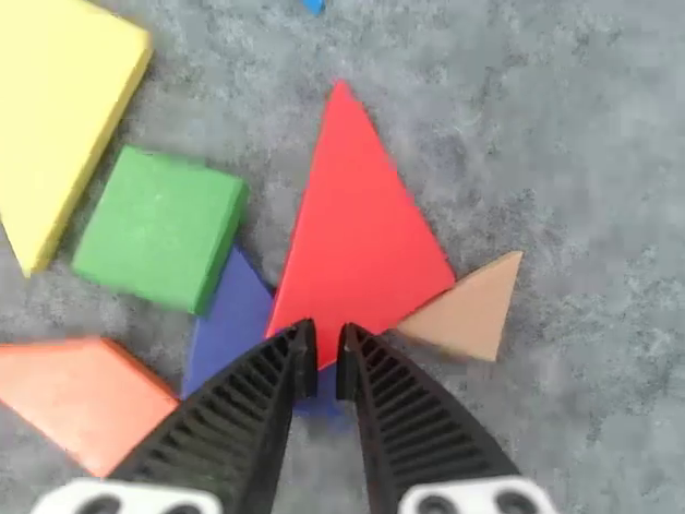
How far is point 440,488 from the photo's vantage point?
0.07 m

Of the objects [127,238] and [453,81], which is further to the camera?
[453,81]

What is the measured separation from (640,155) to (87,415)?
0.19 metres

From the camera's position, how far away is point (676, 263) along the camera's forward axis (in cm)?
16.5

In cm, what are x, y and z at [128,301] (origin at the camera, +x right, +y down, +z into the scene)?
(-6.0, 1.3, 13.9)

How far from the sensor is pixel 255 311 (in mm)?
139

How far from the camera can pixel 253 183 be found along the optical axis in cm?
14.7

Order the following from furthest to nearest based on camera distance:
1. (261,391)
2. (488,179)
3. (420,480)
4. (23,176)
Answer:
(488,179)
(23,176)
(261,391)
(420,480)

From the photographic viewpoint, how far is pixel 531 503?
0.240 feet

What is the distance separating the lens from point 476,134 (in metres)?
0.16

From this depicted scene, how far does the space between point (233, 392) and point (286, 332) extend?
0.02 metres

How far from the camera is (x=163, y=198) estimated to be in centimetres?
13.5

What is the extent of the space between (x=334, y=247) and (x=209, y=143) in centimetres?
4.8

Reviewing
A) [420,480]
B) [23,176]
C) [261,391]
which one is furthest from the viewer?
[23,176]

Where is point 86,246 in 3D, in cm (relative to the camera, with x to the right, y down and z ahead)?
(-6.7, -0.3, 13.2)

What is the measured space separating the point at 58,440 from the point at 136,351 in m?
0.03

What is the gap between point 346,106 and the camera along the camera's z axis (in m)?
0.15

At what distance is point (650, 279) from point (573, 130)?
56 millimetres

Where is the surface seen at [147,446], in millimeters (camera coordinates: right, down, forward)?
(-33, 32, 84)

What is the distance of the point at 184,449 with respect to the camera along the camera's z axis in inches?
3.37

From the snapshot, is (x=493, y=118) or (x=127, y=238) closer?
(x=127, y=238)

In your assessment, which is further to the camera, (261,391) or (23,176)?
(23,176)

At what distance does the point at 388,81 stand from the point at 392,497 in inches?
4.75
